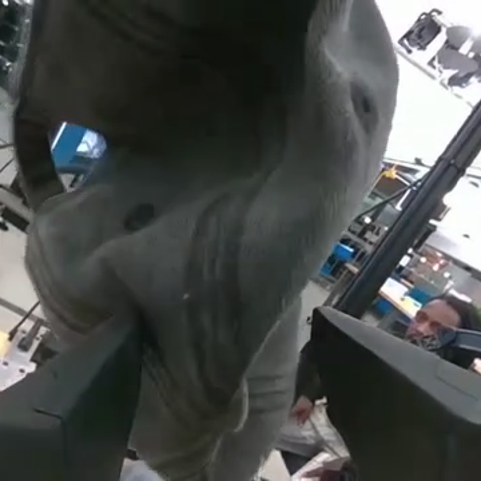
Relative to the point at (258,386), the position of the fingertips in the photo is higher.
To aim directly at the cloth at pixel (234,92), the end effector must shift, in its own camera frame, up.
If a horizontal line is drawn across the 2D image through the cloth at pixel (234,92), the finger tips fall below it.
